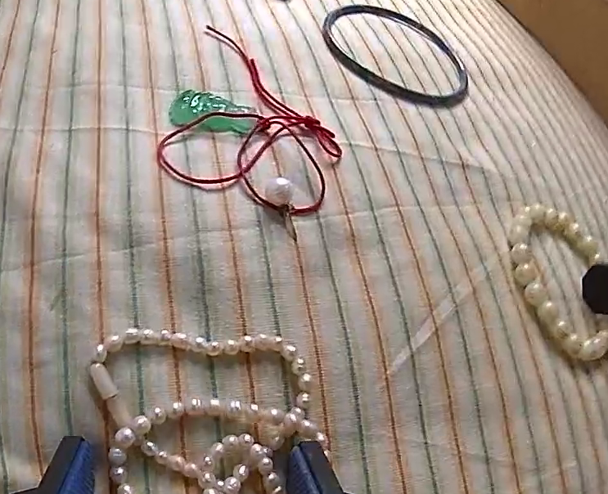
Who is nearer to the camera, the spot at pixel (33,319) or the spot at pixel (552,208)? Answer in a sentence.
Between the spot at pixel (33,319) and the spot at pixel (552,208), the one more in the foreground is the spot at pixel (33,319).
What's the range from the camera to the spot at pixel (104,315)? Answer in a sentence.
The camera sees the spot at pixel (104,315) at a depth of 4.7 inches.
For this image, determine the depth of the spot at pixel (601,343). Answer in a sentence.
The camera sees the spot at pixel (601,343) at a depth of 6.5 inches.
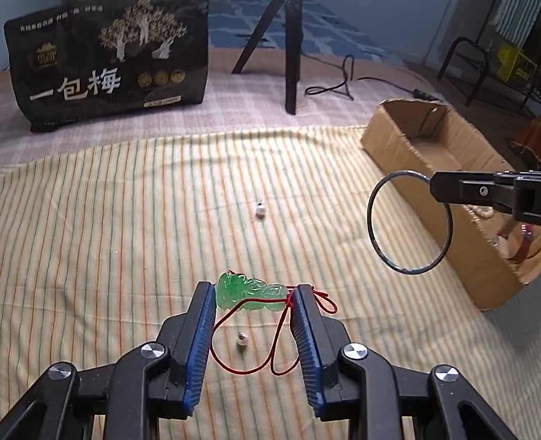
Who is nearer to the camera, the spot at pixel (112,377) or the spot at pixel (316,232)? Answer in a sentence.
Between the spot at pixel (112,377) and the spot at pixel (316,232), the one more in the foreground is the spot at pixel (112,377).
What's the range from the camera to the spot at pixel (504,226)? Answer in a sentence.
The camera sees the spot at pixel (504,226) at a depth of 11.9 inches.
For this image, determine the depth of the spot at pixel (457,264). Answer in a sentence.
The camera sees the spot at pixel (457,264) at a depth of 10.9 inches.
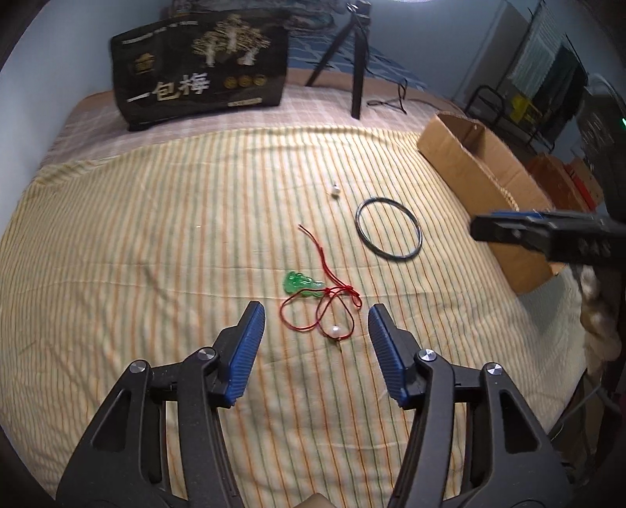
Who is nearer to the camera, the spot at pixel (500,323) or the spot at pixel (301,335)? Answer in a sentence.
Between the spot at pixel (500,323) and the spot at pixel (301,335), the one more in the foreground is the spot at pixel (301,335).
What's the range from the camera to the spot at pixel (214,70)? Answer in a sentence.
The camera sees the spot at pixel (214,70) at a depth of 9.0 inches.
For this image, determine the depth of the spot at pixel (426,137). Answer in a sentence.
The camera sees the spot at pixel (426,137) at a depth of 11.2 inches.
